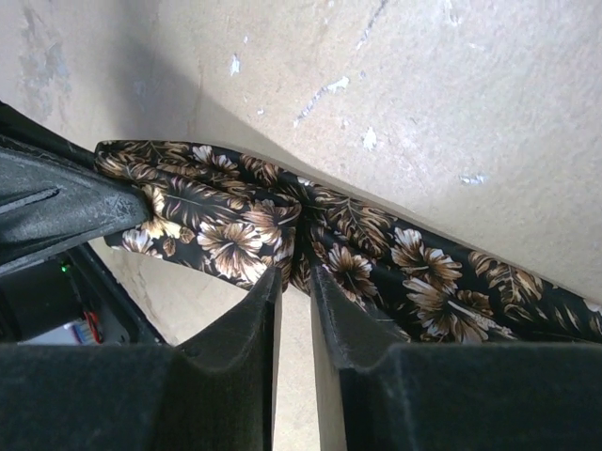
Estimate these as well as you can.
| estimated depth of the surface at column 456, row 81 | 11.4 centimeters |
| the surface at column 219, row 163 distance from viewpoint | 17.7 centimeters |
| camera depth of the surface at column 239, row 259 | 16.0 centimeters |
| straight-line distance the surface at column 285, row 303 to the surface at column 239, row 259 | 4.7 centimeters |
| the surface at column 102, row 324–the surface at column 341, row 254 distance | 30.7 centimeters |
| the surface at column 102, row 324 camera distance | 37.1 centimeters |
